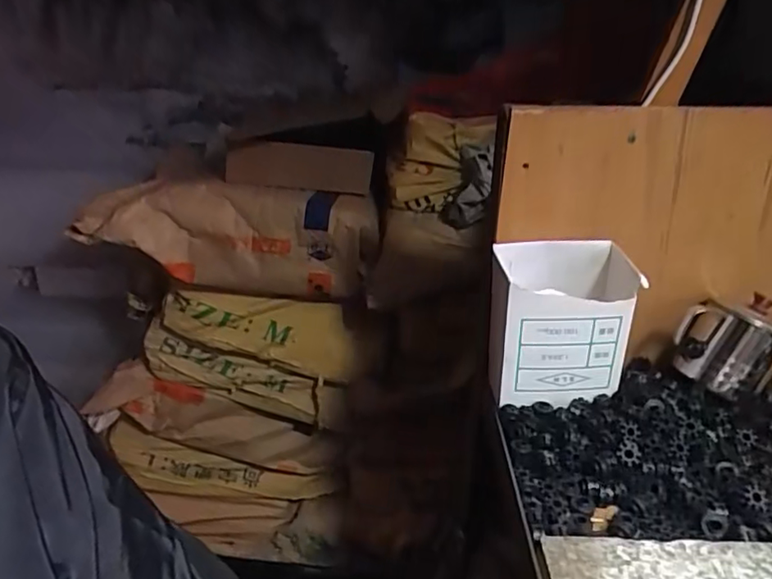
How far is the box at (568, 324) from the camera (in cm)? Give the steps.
Opposite edges: (564, 240), (564, 406)
True span ≈ 16.3 cm
Span in the image = 406 - 240 = 166 px
Focal length ≈ 570 px
Depth = focal length × true span / span in the image = 570 × 16.3 / 166 = 56.0 cm
